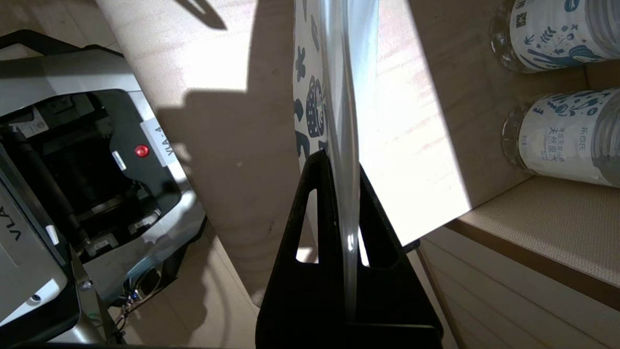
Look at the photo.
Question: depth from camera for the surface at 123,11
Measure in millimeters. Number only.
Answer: 216

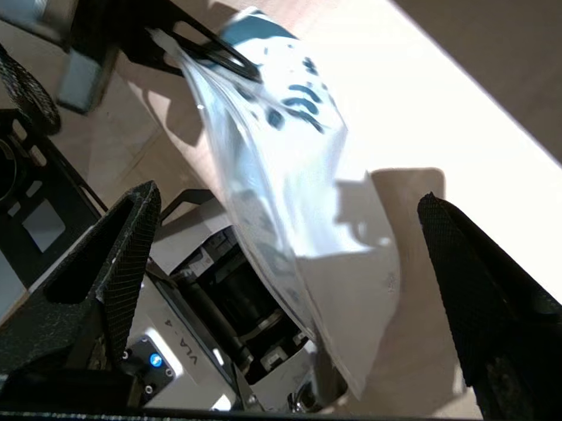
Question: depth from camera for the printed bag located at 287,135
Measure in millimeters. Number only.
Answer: 205

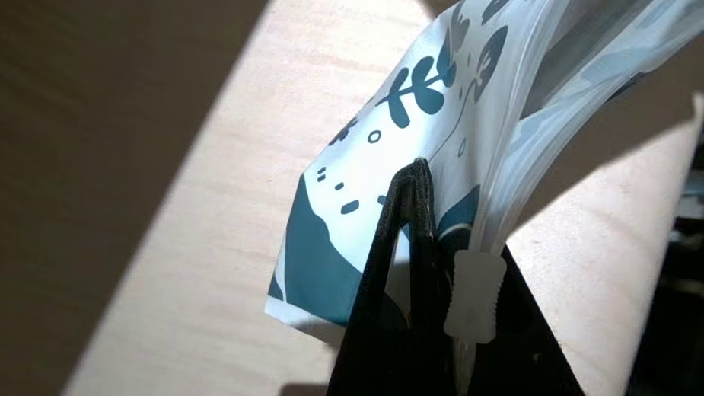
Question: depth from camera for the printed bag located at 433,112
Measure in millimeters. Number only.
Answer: 129

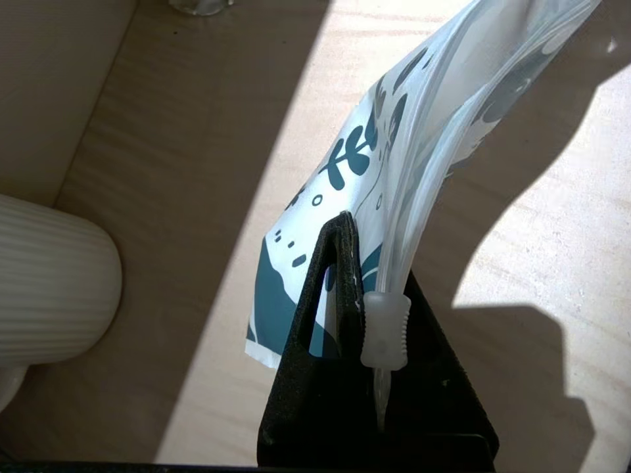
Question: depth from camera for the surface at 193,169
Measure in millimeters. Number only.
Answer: 261

